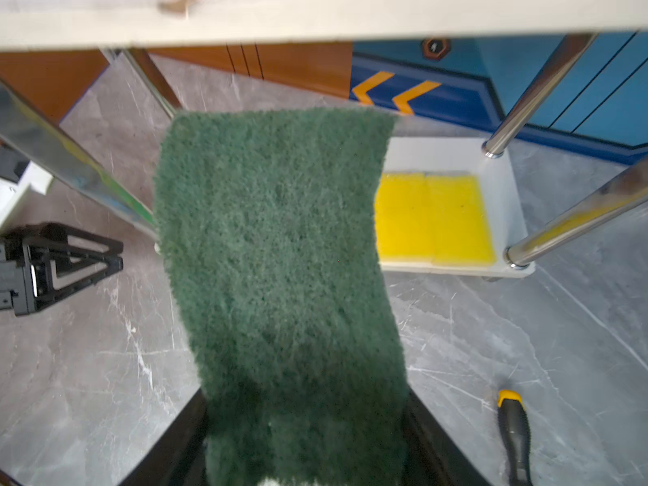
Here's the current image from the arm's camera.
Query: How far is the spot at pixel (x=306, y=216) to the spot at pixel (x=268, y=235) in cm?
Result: 1.2 cm.
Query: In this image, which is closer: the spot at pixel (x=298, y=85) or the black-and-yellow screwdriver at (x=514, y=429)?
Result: The black-and-yellow screwdriver at (x=514, y=429).
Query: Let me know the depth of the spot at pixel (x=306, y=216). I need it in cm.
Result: 7.7 cm.
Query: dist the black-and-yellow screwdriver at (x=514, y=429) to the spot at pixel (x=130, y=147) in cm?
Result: 73.4 cm.
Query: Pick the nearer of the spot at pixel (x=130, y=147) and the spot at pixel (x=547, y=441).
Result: The spot at pixel (x=547, y=441).
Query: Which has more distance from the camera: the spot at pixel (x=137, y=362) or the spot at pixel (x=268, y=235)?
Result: The spot at pixel (x=137, y=362).
